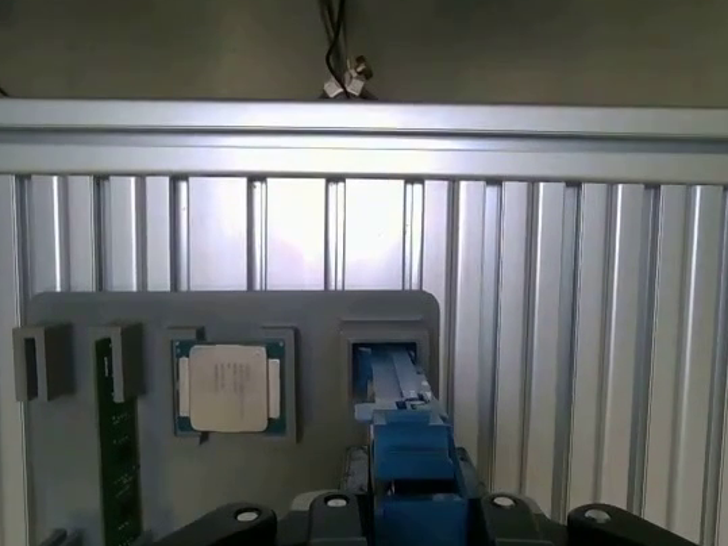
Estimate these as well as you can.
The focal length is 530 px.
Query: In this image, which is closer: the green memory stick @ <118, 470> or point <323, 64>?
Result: the green memory stick @ <118, 470>
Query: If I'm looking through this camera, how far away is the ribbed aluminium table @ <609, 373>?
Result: 0.268 metres
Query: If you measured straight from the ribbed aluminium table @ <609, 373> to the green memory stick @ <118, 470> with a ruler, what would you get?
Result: 0.248 metres
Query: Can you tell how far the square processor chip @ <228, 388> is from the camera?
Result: 0.249 metres
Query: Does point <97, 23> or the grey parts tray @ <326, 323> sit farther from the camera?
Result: point <97, 23>
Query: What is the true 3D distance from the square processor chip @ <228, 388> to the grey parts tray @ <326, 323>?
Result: 0.056 metres
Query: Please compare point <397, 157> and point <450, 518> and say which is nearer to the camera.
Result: point <450, 518>
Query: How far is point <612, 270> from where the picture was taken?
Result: 0.268 metres
